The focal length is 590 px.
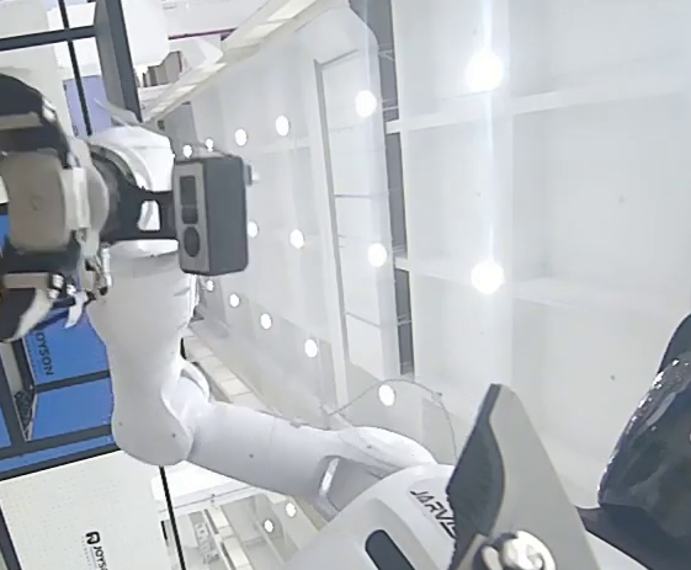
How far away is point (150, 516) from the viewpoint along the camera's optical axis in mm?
3377

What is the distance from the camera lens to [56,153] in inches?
12.25

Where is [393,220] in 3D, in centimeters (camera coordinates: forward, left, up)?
(539.4, -39.0, 53.5)

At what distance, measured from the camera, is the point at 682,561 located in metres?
0.512

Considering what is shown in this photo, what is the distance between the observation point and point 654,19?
333.6cm

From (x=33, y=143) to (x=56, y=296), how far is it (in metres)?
0.087

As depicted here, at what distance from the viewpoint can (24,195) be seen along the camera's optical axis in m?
0.315

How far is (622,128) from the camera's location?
11.766 ft

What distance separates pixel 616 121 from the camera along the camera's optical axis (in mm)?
3614

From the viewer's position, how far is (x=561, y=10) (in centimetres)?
376.1

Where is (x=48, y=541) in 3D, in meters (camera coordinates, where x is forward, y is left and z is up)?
(3.125, 1.755, -1.537)

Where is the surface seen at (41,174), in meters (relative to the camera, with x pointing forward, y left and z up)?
(0.314, 0.169, 0.065)

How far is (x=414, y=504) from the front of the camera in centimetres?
49.2
